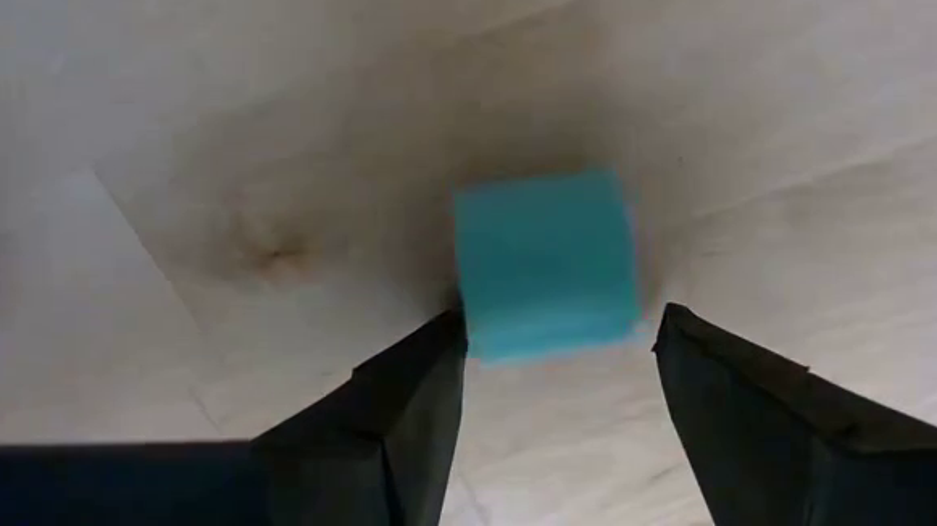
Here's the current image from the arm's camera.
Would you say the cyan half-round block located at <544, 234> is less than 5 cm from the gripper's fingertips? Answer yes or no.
yes
